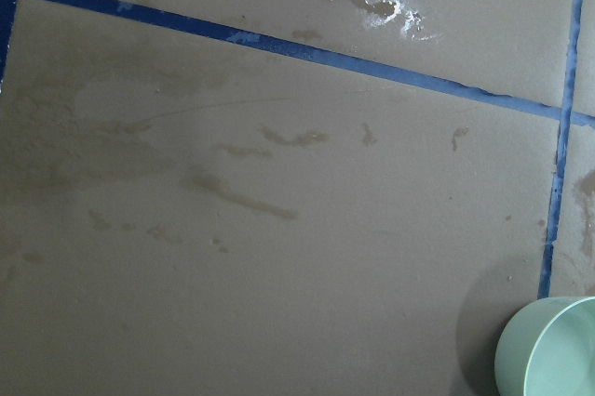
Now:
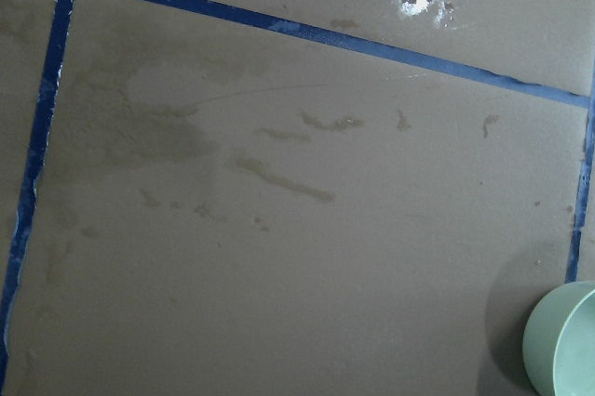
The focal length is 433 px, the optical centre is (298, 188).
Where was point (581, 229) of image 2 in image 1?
[553, 243]
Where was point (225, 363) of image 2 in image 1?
[183, 391]
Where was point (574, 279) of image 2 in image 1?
[546, 294]
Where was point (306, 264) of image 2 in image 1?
[268, 286]
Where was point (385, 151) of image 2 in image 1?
[350, 166]
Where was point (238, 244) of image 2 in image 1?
[196, 267]
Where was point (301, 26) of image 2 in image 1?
[261, 37]
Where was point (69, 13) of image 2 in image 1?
[10, 25]
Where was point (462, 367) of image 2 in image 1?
[432, 388]
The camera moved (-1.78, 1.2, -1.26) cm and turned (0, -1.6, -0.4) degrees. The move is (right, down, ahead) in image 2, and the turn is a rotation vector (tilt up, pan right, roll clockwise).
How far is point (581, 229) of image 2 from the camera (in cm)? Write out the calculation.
In image 1: (553, 243)
Lens distortion: small
Without the rotation = (553, 243) rotated by (0, 1.6, 0.4) degrees = (569, 246)
Shift in y = 246 - 229 = 17 px
Pixels from centre = 246 - 188 = 58 px
Depth = (focal length · move down - pixels from centre · move ahead) / shift = (433 · 1.2 - 58 · (-1.26)) / 17 = (519.6 - (-73.08)) / 17 = 592.68 / 17 = 34.9 cm
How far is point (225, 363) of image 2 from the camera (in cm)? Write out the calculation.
In image 1: (183, 391)
Lens distortion: small
Without the rotation = (183, 391) rotated by (0, 1.6, 0.4) degrees = (194, 389)
Shift in x = 194 - 225 = -31 px
Pixels from centre = 194 - 298 = -104 px
Depth = (focal length · move right - pixels from centre · move ahead) / shift = (433 · (-1.78) - (-104) · (-1.26)) / (-31) = (-770.74 - 131.04) / (-31) = -901.78 / (-31) = 29.1 cm
